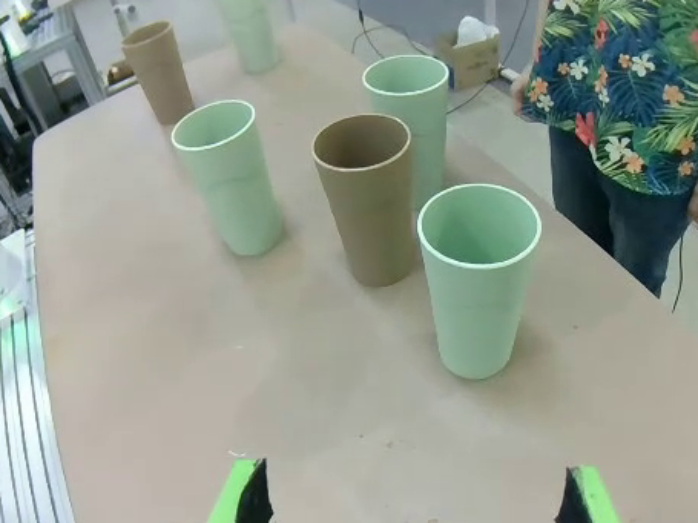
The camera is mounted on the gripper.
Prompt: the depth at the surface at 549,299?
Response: 51.5cm

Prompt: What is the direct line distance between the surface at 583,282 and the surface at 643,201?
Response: 34.9cm

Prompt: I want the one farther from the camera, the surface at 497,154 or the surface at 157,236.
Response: the surface at 497,154

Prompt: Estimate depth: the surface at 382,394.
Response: 47.7cm

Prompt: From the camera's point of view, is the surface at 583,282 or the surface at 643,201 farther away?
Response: the surface at 643,201

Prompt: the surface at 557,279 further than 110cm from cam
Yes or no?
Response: no

